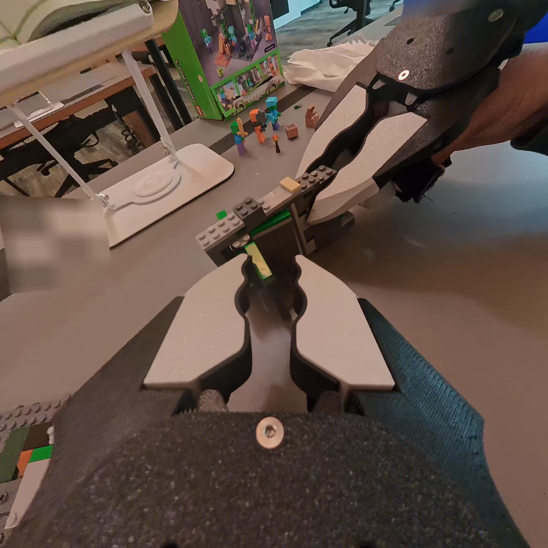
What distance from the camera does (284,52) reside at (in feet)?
10.799

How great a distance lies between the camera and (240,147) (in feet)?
1.194

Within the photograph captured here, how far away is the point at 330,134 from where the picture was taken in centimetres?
17.5

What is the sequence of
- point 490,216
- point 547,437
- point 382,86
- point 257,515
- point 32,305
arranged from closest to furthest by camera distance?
point 257,515, point 547,437, point 382,86, point 490,216, point 32,305

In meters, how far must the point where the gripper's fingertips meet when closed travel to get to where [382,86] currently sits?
0.139

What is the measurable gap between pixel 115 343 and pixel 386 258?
26.1 cm

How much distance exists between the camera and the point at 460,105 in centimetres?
12.4

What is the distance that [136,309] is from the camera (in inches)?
9.20

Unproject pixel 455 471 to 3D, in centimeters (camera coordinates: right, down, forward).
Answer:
(3.7, 4.1, 4.7)

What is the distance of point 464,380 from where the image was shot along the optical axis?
0.143 metres

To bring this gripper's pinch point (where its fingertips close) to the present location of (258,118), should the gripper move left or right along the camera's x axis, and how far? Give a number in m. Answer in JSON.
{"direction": "left", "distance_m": 0.022}

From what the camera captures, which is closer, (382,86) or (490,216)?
(382,86)

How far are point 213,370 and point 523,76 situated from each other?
0.770 feet

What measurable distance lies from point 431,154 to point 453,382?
0.141 metres

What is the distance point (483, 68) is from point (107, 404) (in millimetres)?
217

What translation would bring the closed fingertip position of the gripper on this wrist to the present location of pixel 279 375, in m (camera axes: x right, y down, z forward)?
(0.006, 0.083, 0.025)

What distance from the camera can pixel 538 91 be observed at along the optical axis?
14.2 cm

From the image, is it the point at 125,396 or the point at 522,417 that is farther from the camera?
the point at 522,417

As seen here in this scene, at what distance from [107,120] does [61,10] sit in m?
1.422

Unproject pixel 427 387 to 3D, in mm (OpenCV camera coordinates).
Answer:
(42, 31, 62)

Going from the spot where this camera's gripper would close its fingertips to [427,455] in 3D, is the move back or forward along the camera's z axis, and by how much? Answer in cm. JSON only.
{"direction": "back", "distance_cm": 9.4}

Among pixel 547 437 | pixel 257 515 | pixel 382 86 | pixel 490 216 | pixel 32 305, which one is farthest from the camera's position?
pixel 32 305

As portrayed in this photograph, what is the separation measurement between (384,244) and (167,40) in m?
0.523

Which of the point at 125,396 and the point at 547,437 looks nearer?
the point at 125,396

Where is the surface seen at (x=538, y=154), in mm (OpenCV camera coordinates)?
(271, -122, 236)

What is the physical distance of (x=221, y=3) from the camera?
37.9 cm

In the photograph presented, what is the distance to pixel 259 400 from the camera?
0.162 meters
